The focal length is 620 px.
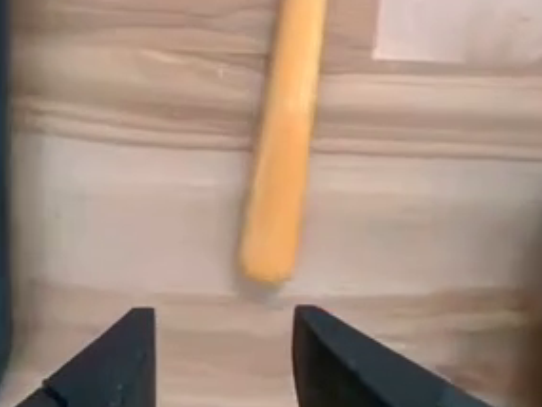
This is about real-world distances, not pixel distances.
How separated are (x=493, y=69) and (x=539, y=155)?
0.034 meters

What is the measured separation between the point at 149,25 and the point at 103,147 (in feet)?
0.141

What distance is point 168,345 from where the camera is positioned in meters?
0.221

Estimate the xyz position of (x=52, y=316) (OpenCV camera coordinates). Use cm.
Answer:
(-7.9, 4.1, 21.3)

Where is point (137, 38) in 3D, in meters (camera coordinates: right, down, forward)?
(-0.044, -0.054, 0.201)

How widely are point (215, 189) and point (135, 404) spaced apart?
0.472 feet

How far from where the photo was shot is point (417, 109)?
218 mm

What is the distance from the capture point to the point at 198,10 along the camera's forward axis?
202mm

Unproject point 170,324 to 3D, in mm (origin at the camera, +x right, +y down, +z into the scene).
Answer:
(-37, 44, 219)

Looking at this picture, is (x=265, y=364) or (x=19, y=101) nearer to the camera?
(x=19, y=101)

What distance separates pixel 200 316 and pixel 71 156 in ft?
0.239

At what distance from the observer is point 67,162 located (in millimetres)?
205

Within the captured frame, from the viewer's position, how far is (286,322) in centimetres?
22.5

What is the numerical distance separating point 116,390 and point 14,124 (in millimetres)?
156

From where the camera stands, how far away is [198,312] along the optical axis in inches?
8.66

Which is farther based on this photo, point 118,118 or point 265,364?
point 265,364

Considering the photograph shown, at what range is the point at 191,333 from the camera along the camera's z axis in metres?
0.221

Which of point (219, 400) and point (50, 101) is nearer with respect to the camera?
point (50, 101)

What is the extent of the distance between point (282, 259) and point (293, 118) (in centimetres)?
4.8

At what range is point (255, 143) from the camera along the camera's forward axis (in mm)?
212

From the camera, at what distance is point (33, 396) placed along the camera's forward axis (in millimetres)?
66
